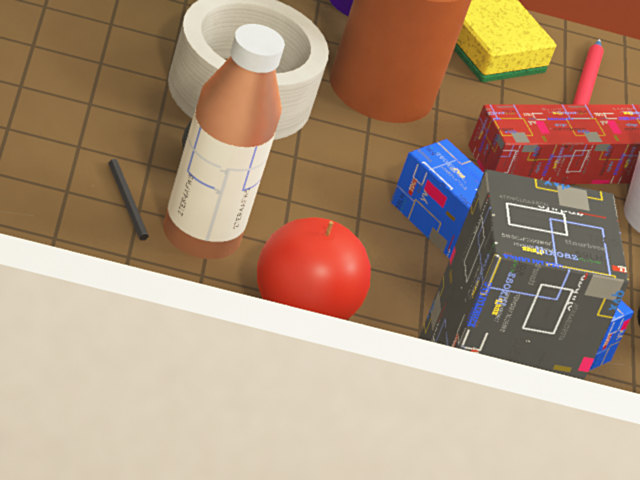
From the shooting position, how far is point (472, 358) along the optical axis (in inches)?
44.07

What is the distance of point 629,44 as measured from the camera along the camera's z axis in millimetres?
1819

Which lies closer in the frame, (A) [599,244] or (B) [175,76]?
(A) [599,244]

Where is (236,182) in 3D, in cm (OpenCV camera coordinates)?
(-5.1, -3.5, 147.2)

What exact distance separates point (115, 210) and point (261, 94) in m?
0.144

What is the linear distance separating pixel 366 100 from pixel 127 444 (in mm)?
557

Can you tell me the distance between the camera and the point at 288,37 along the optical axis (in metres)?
1.653

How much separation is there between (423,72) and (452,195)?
126 millimetres

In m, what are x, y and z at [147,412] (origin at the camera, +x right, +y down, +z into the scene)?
(-0.081, 0.081, 1.136)

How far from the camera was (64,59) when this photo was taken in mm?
1627

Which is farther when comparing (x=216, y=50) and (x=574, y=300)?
(x=216, y=50)

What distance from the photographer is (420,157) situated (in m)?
1.571

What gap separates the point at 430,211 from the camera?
1.573 meters

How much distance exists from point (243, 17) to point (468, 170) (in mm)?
200

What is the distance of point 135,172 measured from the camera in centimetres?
155.7

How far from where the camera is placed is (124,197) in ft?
5.015

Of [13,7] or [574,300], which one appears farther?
[13,7]
